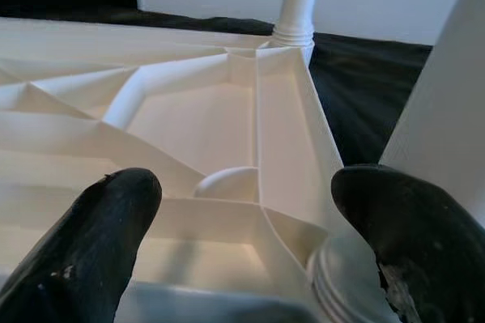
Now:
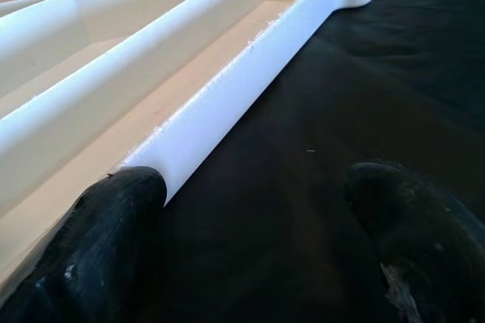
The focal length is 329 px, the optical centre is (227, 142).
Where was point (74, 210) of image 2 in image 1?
on the gripper
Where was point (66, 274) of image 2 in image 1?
on the gripper
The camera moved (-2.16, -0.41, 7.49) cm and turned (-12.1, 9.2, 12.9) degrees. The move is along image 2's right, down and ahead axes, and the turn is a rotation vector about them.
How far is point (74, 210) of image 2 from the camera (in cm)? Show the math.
Same point in image 1: it moves with the camera, so can't triangulate
Depth ≈ 6.7 cm
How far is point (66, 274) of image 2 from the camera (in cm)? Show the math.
Same point in image 1: it moves with the camera, so can't triangulate
Depth ≈ 5.5 cm
